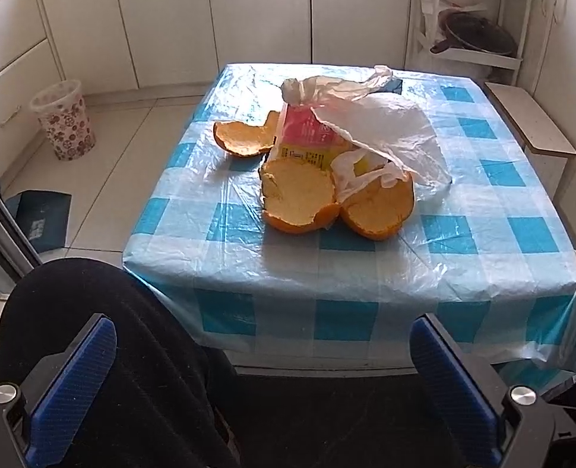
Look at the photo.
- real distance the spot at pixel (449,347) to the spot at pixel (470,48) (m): 1.223
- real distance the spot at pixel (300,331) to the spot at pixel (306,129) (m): 0.213
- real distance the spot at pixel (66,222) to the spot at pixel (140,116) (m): 0.608
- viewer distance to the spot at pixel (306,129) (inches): 15.4
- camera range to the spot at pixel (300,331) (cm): 33.3
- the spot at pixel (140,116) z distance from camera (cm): 136.7
